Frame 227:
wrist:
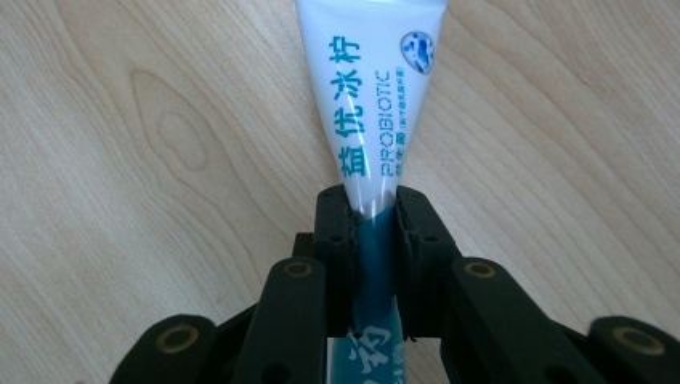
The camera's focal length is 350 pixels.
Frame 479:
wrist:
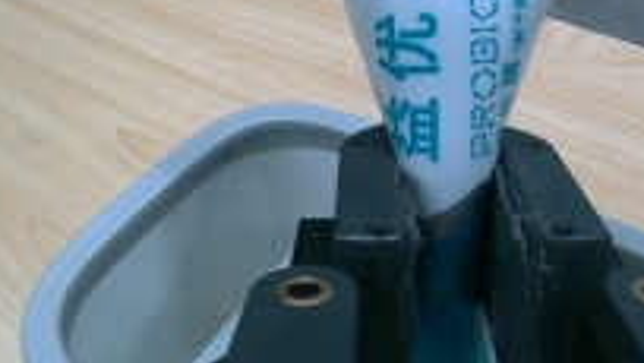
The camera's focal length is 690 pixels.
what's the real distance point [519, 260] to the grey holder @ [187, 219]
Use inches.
roughly 3.2 inches
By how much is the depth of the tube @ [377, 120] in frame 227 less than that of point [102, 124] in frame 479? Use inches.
9.1 inches
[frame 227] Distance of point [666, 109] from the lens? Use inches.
roughly 5.1 inches
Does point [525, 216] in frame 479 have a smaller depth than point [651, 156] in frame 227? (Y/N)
Y
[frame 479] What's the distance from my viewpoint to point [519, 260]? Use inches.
roughly 3.1 inches
